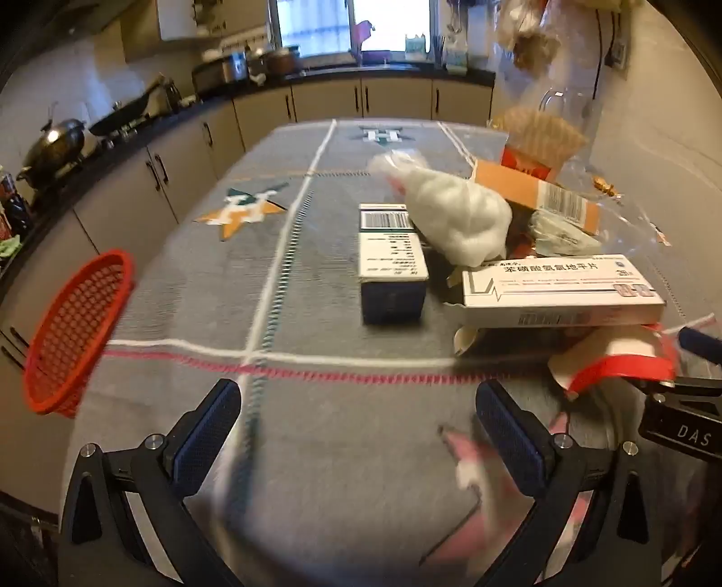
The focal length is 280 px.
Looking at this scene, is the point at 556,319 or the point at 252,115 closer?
the point at 556,319

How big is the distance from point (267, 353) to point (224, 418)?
0.138 feet

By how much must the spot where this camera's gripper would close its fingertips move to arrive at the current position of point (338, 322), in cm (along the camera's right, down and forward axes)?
(-1.0, -2.4, 0.1)

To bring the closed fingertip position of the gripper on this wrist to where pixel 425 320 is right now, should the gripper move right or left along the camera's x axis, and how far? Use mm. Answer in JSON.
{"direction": "right", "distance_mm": 32}

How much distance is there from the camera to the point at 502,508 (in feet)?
0.256

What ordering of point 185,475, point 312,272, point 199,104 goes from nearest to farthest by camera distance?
point 185,475
point 312,272
point 199,104

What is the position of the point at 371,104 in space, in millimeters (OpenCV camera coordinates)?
(67, -1028, 1194)

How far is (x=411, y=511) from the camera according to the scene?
0.083 m

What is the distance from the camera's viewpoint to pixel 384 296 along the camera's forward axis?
0.121 m

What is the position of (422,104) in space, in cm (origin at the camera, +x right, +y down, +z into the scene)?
(33.5, -103.0, 116.8)

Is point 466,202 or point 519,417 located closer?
point 519,417

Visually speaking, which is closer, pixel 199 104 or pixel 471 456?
pixel 471 456

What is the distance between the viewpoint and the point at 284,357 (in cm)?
12.2

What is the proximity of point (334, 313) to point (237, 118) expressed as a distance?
65.80 inches

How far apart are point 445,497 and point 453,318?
0.083 m

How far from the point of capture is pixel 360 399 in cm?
11.1

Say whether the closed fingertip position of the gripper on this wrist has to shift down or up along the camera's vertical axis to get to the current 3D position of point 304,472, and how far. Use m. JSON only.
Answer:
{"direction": "down", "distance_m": 0.033}

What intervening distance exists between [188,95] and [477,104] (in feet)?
4.733

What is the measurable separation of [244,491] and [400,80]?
1563 millimetres

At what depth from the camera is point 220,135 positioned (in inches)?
44.45

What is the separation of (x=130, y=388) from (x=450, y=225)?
18.5 cm

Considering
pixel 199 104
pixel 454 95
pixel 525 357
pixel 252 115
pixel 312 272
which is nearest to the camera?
pixel 525 357

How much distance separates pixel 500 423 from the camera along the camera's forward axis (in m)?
0.080

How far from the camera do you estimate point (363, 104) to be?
1.197 metres

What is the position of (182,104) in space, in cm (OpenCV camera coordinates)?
(-75.7, -83.9, 77.7)

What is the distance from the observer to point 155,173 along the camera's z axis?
0.740m

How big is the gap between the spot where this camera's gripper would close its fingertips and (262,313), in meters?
0.056
